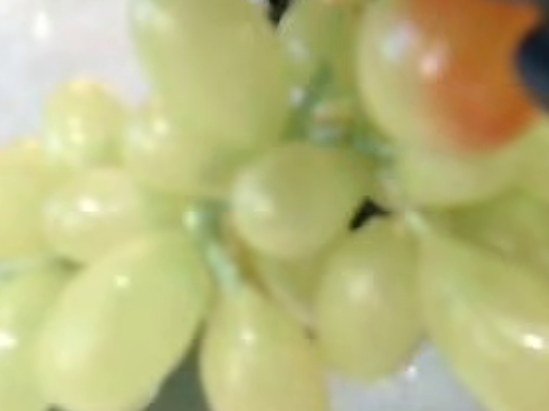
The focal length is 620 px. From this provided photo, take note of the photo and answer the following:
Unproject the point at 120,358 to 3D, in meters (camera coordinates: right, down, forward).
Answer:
(-0.028, 0.028, 0.115)

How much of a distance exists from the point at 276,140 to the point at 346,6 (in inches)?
1.06

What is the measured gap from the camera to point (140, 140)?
0.117 m

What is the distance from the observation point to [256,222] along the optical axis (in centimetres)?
11.2

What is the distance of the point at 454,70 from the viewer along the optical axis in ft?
0.248

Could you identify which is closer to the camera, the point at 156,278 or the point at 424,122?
the point at 424,122

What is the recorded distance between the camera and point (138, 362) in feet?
0.379

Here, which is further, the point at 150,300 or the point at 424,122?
the point at 150,300

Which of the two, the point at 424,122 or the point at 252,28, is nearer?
the point at 424,122

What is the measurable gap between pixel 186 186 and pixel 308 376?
0.142 ft

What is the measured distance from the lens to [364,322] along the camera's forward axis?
11.2 centimetres

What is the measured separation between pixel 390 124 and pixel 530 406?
0.053 meters

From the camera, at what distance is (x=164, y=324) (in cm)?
11.8

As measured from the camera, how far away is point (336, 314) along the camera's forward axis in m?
0.115

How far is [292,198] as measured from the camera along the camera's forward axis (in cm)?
11.1

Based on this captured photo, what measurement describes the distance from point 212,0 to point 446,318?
65 mm

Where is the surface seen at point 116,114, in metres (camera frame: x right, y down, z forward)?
(-0.033, -0.019, 0.137)

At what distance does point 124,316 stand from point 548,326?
0.241 feet

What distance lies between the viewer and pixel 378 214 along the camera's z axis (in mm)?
117

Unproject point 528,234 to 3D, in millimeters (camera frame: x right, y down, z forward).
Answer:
(46, 5, 109)
